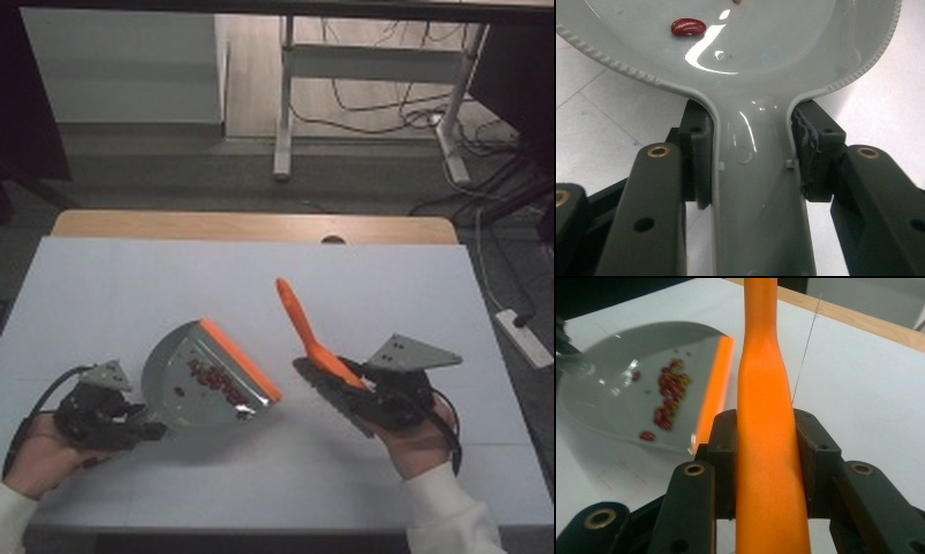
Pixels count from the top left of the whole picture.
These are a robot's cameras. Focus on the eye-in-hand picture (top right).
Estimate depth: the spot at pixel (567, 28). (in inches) 2.8 inches
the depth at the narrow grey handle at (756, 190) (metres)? 0.080 metres
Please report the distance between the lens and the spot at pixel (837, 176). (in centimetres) 7.4 centimetres
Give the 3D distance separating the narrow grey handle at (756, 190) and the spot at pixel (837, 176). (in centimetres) 2.5 centimetres
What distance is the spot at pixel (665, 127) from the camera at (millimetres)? 139 millimetres
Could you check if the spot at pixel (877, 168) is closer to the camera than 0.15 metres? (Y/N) Y
